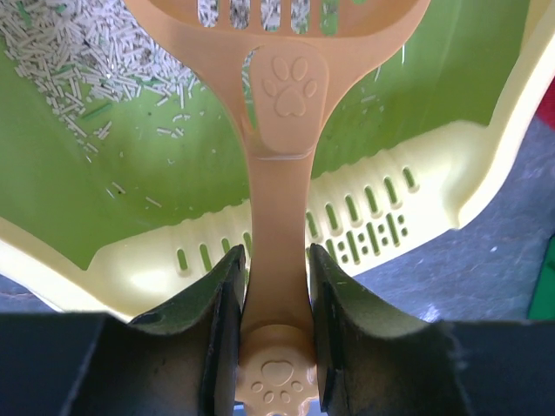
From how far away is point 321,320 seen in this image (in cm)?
10.1

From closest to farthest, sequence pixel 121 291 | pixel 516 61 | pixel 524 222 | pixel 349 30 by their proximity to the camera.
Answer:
pixel 349 30 → pixel 516 61 → pixel 121 291 → pixel 524 222

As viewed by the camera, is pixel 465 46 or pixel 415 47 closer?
pixel 465 46

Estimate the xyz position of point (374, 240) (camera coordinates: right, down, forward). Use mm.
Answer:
(57, 19, 201)

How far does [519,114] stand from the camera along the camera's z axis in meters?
0.156

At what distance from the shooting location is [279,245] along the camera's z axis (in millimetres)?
114

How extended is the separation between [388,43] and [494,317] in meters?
0.510

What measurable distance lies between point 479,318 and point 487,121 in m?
0.401

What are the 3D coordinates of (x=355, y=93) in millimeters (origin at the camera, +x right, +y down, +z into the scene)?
(55, -82, 242)

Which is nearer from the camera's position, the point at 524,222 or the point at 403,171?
the point at 403,171

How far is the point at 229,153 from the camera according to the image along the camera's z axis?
0.244m

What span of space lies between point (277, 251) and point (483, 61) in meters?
0.159

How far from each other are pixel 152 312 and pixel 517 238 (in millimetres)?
438

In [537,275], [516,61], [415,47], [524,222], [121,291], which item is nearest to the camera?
[516,61]

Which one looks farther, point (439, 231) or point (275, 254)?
point (439, 231)

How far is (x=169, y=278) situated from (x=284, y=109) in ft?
0.399

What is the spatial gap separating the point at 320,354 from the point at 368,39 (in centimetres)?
9.6

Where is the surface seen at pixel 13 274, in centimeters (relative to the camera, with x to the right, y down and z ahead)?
(-10.2, 2.6, 13.2)

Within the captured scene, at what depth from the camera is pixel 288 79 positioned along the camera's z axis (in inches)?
3.73

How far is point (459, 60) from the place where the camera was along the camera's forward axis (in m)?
0.204

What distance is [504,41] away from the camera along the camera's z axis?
0.526ft

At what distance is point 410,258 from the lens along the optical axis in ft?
1.185

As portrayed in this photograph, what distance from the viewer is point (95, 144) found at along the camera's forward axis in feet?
0.715
